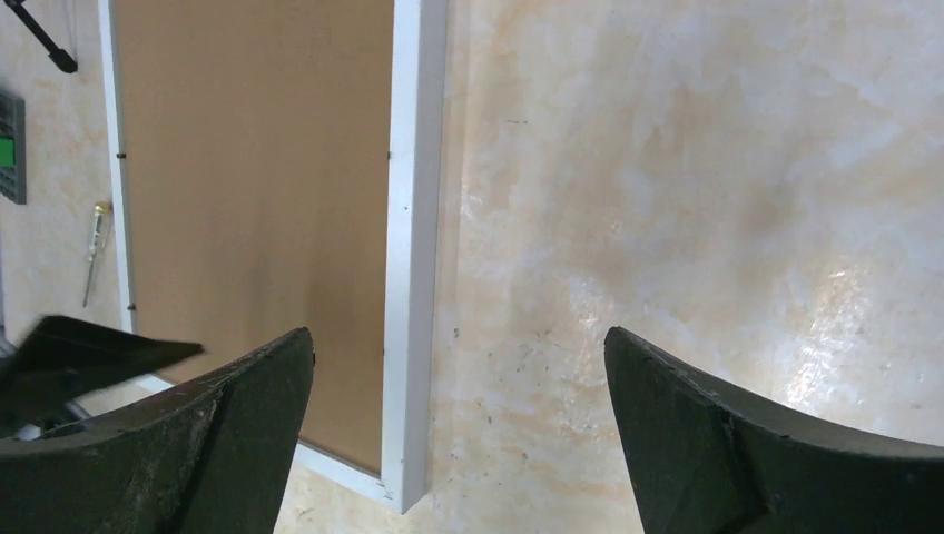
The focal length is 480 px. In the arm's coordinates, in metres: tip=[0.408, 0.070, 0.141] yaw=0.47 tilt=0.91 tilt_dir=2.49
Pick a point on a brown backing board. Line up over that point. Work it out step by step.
Brown backing board: at (257, 77)
Spot straight below the gripper: (576, 293)
Gap right in the picture ~ -0.221 m
Gap up in the picture ~ 0.139 m
Picture right, in the arm's axes = (cos(yaw), sin(yaw)) = (cos(0.47), sin(0.47)) = (0.892, 0.453)
Picture up, in the arm's axes = (-sin(yaw), cos(yaw)) = (-0.453, 0.892)
Move = gap right * picture right + gap up * picture up = -0.221 * (0.892, 0.453) + 0.139 * (-0.453, 0.892) = (-0.260, 0.024) m
New position = tip + move = (0.408, 0.070) + (-0.260, 0.024) = (0.148, 0.094) m
Distance to move = sqrt((-0.260)**2 + 0.024**2) = 0.261 m
Lined up before moving (within 0.02 m)? 0.261 >= 0.02, so no
